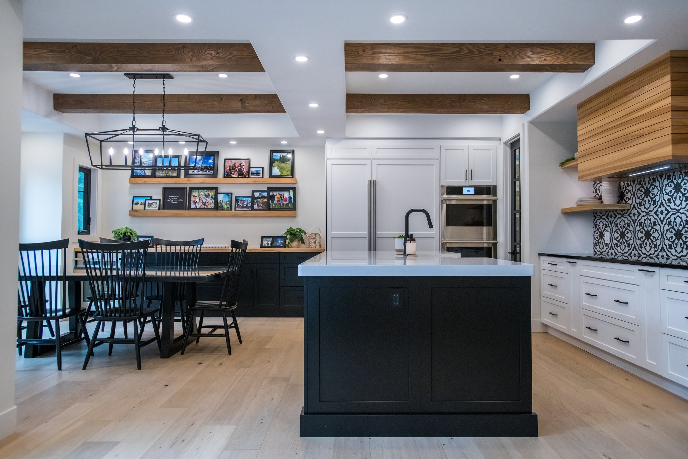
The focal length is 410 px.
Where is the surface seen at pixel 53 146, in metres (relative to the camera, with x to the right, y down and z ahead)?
(-3.67, -1.04, 5.19)

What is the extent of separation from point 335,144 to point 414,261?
3200mm

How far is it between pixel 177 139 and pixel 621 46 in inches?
200

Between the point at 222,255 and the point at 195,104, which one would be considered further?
the point at 222,255

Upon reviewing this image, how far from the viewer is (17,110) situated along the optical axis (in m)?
2.28

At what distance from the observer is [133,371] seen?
322 cm

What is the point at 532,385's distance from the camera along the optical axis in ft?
9.64

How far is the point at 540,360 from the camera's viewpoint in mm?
3514

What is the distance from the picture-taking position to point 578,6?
225 cm

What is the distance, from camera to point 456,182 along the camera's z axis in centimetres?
530

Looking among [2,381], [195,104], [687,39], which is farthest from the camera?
[195,104]

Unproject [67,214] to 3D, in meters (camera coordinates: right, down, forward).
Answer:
(-3.52, -0.19, 5.25)

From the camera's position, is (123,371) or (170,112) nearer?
(123,371)

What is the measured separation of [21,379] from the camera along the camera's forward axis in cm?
301

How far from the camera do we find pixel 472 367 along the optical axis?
2.18m

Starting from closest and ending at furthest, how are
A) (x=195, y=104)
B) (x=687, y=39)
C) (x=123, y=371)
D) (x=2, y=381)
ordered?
(x=2, y=381)
(x=687, y=39)
(x=123, y=371)
(x=195, y=104)

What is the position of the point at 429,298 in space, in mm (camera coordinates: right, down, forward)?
(459, 367, 2205)

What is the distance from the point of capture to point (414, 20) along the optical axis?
2410 mm

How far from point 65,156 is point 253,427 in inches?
185

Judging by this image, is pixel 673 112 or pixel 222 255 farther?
pixel 222 255

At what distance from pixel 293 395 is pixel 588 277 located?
9.01 ft

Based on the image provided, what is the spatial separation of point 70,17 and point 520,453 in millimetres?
3402

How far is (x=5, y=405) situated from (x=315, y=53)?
8.95 ft
